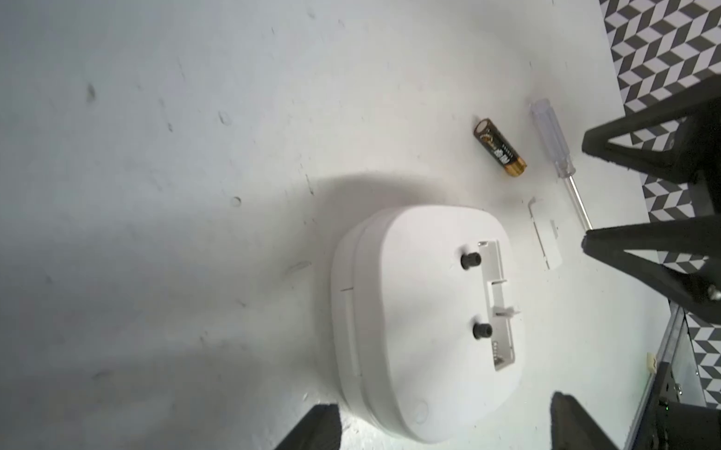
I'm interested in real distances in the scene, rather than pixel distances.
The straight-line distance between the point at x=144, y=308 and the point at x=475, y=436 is 18 centimetres.
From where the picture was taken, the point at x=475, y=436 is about 18 centimetres away.
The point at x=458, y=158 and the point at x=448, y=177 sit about 2 centimetres from each other.
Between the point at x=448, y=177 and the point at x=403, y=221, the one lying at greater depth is the point at x=448, y=177.
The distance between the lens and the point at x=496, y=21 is 27 centimetres.
